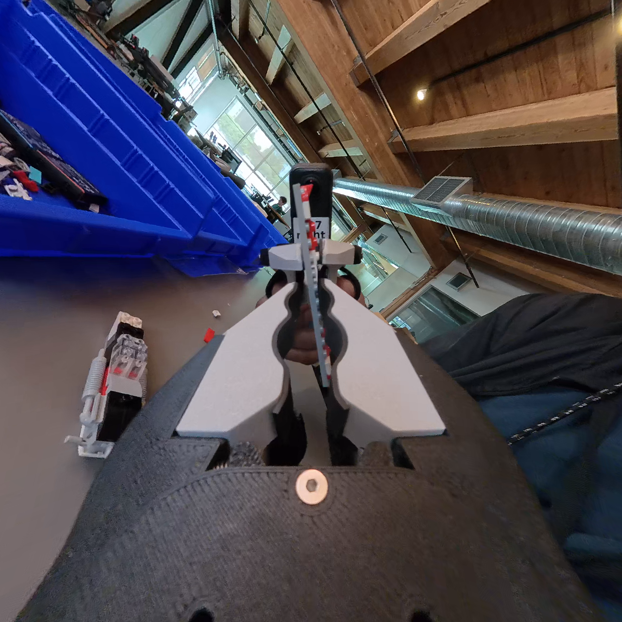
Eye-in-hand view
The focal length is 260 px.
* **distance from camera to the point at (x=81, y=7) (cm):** 167.5
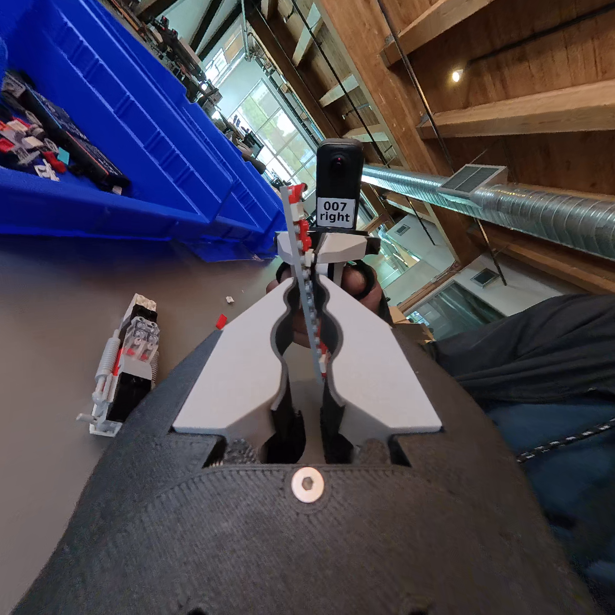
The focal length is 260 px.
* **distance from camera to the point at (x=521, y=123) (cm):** 275.8
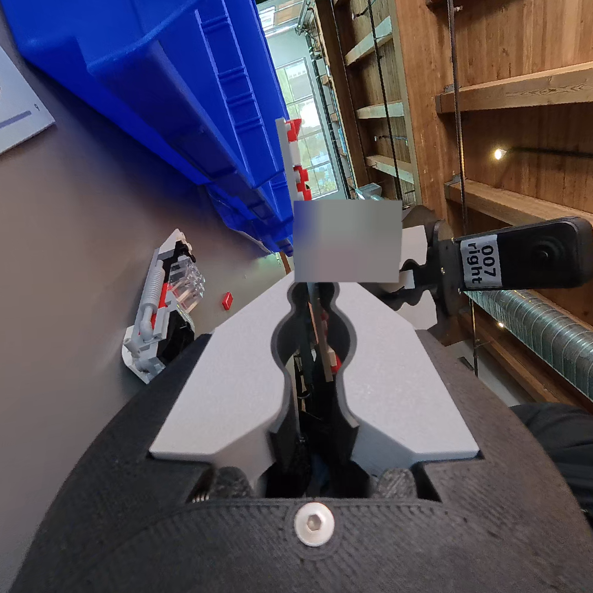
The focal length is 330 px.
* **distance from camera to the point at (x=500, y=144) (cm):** 386.7
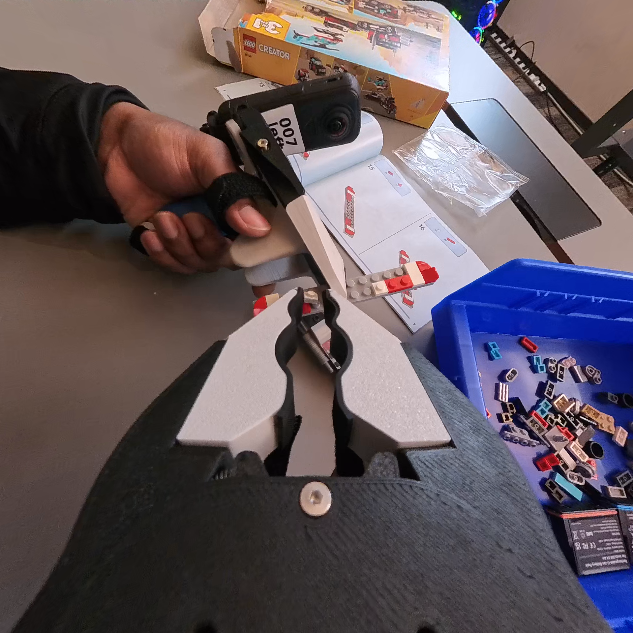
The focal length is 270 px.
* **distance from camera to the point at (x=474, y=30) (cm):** 178.0
